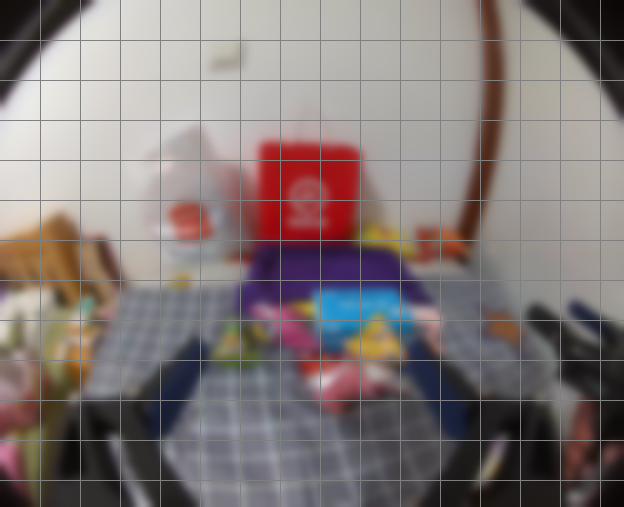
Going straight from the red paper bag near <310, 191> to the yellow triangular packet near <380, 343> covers 14 inches.
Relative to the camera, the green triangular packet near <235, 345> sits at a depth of 12 inches.
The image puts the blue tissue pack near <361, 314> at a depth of 14 inches.
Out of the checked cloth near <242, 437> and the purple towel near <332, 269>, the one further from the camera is the purple towel.
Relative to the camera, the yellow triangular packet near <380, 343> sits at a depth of 12 inches.
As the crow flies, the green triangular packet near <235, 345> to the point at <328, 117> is 22 inches.
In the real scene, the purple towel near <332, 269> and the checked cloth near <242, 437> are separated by 16 inches, point to point.
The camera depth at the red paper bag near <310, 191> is 21 inches.
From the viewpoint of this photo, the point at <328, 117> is 20 inches away.
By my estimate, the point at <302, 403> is 11 inches from the camera.
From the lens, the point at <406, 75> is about 18 inches away.
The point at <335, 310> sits 14 inches from the camera.
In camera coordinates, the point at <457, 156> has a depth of 24 inches.
